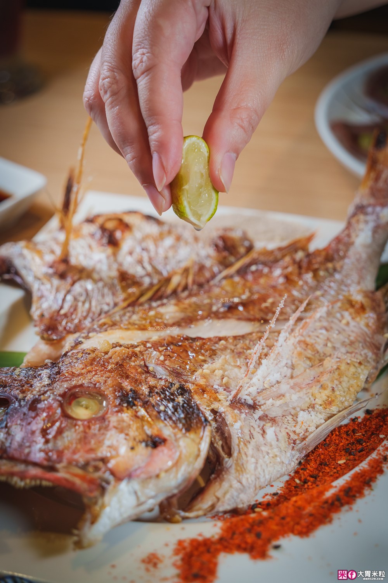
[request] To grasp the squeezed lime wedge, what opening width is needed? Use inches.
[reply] 0.6 inches
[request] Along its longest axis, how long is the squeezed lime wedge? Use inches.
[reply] 1.5 inches
